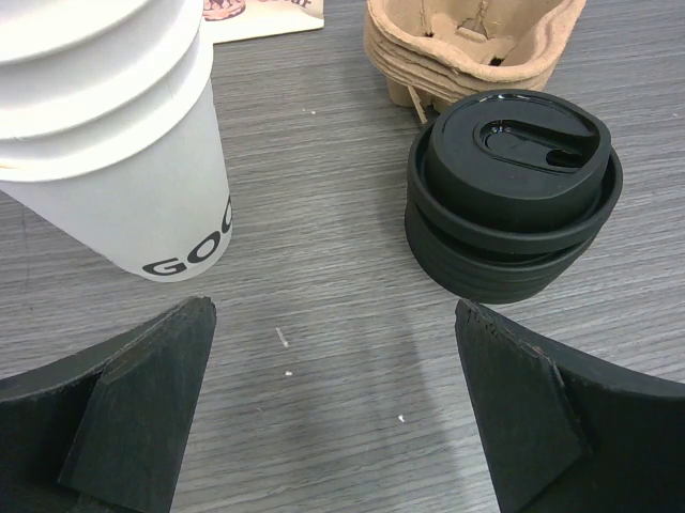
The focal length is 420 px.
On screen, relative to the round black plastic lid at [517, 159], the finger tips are lower.
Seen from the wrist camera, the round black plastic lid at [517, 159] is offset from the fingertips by 7.5 cm right.
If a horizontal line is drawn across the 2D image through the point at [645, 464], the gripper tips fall above it.
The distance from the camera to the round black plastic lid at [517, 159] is 17.0 cm.
